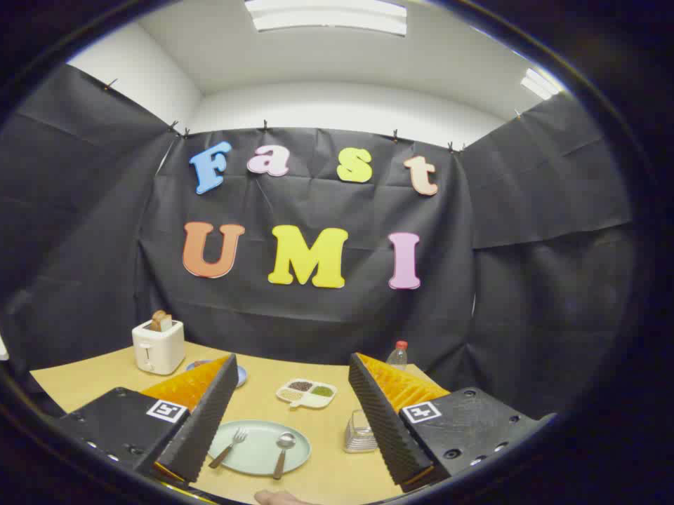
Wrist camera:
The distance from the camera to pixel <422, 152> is 121.3 centimeters.
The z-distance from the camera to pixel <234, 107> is 118.0 centimeters.
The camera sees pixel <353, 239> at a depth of 105.3 centimeters.
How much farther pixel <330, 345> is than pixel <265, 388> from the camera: 40.1 centimeters.
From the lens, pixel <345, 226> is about 106.1 centimeters away.
